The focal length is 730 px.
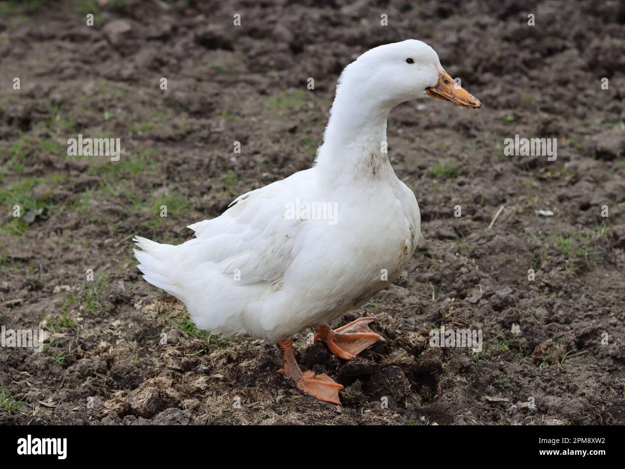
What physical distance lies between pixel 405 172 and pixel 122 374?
11.1 feet

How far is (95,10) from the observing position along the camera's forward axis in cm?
1014

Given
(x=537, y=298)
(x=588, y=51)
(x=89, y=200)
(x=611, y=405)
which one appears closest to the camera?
(x=611, y=405)

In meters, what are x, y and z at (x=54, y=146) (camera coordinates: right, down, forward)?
(-2.57, -0.87, 7.23)

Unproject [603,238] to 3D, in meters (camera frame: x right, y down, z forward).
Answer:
(2.34, 0.03, 5.86)

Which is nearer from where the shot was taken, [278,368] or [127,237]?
[278,368]

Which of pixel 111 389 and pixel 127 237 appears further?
pixel 127 237

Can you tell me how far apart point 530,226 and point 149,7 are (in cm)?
658

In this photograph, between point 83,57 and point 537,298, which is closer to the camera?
point 537,298

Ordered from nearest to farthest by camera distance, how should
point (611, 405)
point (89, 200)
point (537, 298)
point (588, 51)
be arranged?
point (611, 405) < point (537, 298) < point (89, 200) < point (588, 51)

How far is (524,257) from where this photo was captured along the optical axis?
5.70 meters

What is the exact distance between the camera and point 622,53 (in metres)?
8.76

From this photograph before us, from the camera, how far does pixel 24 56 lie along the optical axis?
9.12 meters

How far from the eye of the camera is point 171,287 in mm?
4620

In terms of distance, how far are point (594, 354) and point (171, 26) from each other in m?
7.05

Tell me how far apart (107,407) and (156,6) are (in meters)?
7.29

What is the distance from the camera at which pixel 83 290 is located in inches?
216

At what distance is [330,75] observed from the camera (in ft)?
28.3

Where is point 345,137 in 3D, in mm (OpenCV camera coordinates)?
(189, -550, 4114)

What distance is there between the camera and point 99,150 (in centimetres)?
725

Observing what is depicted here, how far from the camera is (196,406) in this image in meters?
4.37

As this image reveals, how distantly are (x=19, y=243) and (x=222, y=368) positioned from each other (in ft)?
7.92

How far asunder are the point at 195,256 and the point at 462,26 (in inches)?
248
